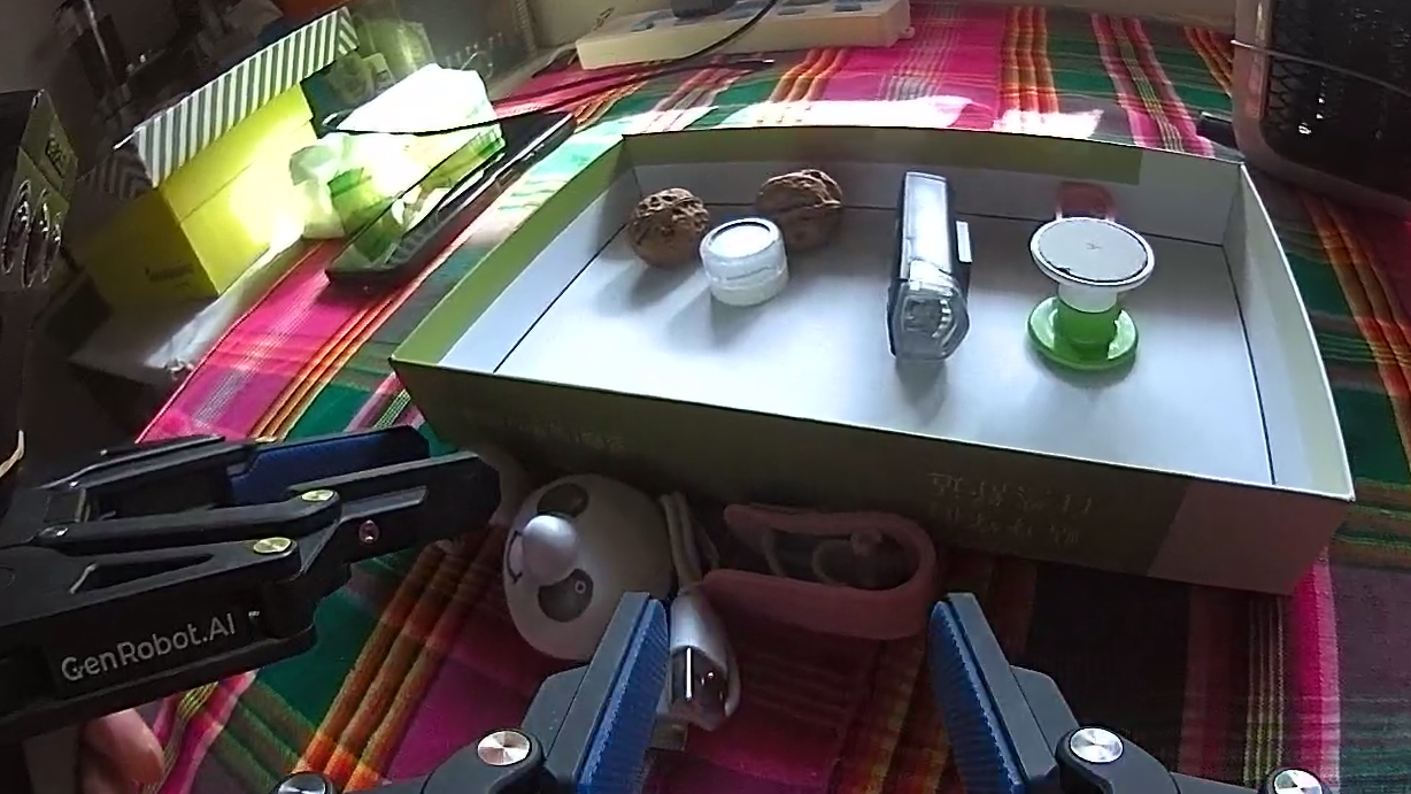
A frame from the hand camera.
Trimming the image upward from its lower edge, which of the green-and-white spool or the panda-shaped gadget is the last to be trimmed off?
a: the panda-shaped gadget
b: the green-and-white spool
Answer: b
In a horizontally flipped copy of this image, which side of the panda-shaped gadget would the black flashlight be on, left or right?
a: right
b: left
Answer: b
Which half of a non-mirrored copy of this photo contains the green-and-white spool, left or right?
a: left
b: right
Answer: b
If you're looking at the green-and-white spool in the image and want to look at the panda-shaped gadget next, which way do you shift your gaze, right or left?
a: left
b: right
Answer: a
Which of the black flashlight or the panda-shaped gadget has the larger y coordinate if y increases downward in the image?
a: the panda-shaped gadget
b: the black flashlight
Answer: a
